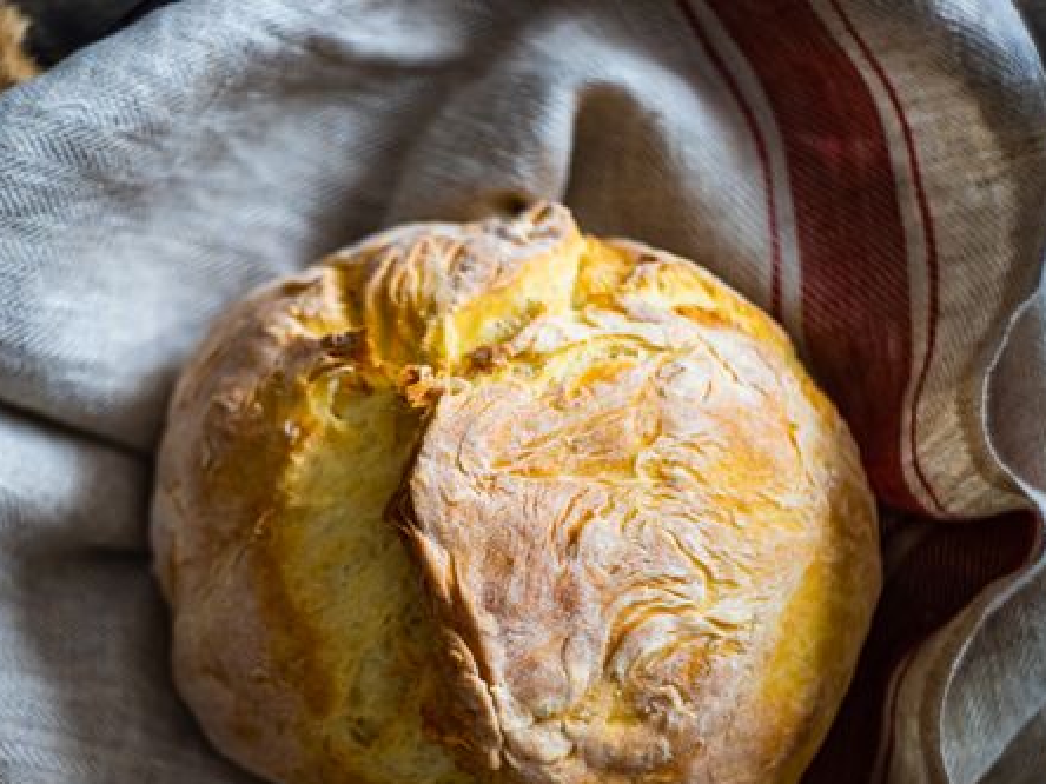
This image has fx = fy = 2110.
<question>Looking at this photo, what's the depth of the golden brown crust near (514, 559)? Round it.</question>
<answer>The distance between the lens and the golden brown crust near (514, 559) is 21 in.</answer>
